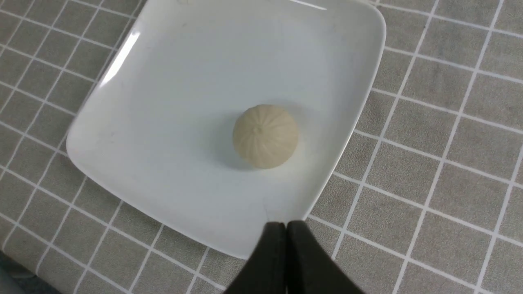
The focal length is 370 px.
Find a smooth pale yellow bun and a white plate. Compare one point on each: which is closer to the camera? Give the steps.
Smooth pale yellow bun: at (266, 127), depth ≈ 28.1 cm
White plate: at (220, 56), depth ≈ 35.4 cm
Comparison: 28.1 < 35.4
Answer: smooth pale yellow bun
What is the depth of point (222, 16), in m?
0.366
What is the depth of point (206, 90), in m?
0.348
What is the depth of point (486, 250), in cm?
26.0
